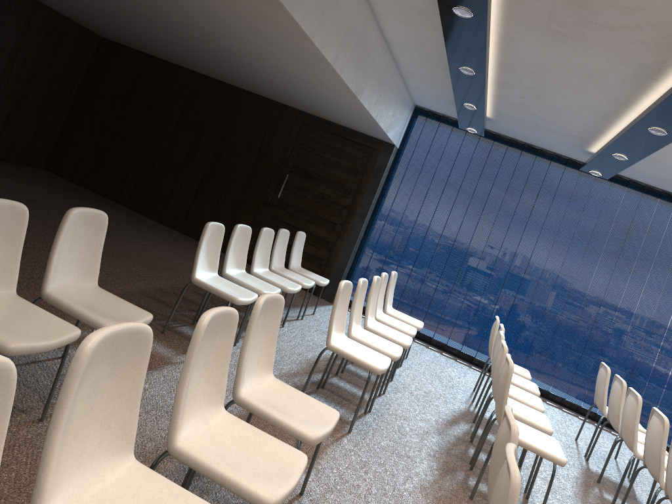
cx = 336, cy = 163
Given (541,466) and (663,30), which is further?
(541,466)

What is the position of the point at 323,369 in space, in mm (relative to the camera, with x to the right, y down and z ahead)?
(-113, 1826, 5083)

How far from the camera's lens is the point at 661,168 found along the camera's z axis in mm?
6623

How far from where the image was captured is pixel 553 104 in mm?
5852

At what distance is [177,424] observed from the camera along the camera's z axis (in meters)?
2.01

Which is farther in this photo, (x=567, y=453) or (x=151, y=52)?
(x=151, y=52)

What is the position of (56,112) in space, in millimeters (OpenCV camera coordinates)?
(-4633, -840, 9543)

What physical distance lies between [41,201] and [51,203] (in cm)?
16

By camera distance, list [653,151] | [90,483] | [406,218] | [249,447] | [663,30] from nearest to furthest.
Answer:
[90,483]
[249,447]
[663,30]
[653,151]
[406,218]

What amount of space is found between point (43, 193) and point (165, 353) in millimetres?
4699

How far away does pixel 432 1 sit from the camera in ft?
14.7

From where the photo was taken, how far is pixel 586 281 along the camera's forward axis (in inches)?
303

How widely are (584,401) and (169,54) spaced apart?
7462 mm

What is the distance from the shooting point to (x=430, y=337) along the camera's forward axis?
26.5 ft

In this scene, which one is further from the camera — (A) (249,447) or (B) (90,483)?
(A) (249,447)

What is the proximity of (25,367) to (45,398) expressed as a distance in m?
0.31

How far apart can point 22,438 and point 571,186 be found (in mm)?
7175

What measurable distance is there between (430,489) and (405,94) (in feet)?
16.8

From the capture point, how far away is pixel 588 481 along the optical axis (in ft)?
16.3

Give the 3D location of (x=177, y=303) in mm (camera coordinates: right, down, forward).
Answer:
(-1212, 1073, 4399)

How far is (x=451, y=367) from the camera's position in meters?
7.25

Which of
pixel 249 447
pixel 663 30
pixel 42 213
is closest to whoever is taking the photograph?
pixel 249 447

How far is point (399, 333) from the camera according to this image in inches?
218
